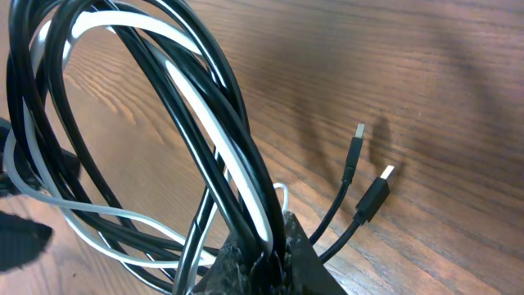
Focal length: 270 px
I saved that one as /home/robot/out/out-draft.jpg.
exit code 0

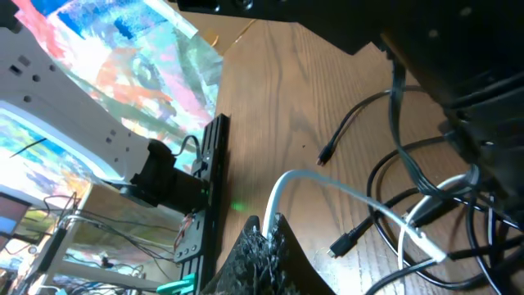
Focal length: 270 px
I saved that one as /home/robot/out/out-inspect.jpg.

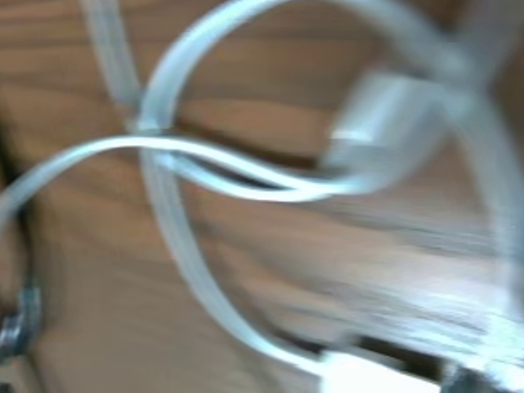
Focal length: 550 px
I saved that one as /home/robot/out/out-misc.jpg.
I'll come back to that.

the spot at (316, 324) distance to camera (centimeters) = 13.8
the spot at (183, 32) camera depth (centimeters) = 14.4
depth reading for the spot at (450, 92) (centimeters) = 10.9
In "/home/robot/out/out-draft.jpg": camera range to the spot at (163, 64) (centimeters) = 7.7
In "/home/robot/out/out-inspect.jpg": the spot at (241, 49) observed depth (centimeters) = 75.5
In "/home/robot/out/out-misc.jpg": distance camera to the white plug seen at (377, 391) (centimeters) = 13.0
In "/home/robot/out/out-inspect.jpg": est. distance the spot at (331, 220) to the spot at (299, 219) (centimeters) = 4.4
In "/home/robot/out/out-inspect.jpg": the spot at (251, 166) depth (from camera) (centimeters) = 43.5
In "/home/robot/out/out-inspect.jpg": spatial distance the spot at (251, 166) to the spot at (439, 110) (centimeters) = 27.0
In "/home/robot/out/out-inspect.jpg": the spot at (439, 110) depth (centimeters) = 24.9
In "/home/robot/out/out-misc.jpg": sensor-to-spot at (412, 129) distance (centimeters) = 11.5
